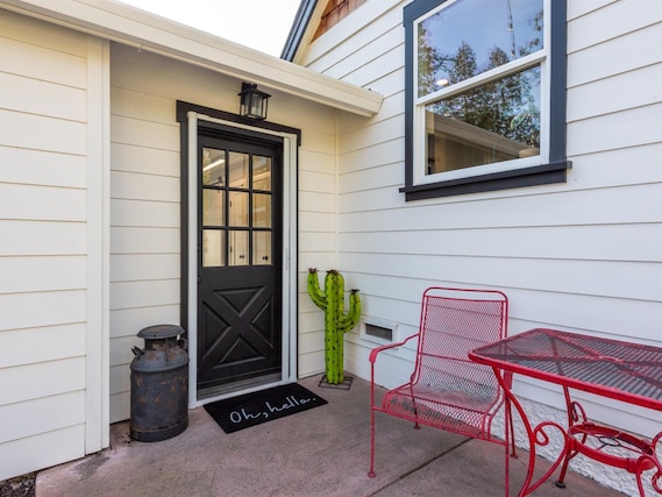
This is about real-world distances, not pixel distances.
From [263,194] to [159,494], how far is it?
221 centimetres

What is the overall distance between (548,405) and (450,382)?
52cm

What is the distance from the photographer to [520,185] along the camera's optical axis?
7.34ft

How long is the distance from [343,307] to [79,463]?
2.15 metres

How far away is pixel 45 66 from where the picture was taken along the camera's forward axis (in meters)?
1.92

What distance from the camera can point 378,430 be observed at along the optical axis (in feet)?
7.97

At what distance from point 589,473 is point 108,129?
3.19 meters

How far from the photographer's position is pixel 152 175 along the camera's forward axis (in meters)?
2.55

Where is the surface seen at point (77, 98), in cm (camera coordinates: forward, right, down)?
(200, -140, -83)

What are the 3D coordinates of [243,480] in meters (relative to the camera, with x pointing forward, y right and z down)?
(1.90, -0.45, 1.19)

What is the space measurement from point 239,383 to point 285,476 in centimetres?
124

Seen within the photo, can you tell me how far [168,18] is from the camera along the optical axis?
210 centimetres

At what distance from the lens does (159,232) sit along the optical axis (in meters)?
2.58

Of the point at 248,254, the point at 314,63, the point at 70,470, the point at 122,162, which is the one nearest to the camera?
the point at 70,470

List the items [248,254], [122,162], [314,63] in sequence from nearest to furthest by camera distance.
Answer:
[122,162] → [248,254] → [314,63]

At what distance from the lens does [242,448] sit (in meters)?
2.18

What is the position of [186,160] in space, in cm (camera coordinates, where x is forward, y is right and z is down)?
(268, -106, -65)

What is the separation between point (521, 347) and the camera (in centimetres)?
173

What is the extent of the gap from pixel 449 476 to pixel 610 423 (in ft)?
2.77

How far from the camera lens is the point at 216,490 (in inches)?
71.4

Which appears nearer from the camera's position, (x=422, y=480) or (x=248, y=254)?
(x=422, y=480)

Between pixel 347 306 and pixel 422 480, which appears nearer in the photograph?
pixel 422 480

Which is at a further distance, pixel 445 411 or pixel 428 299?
pixel 428 299
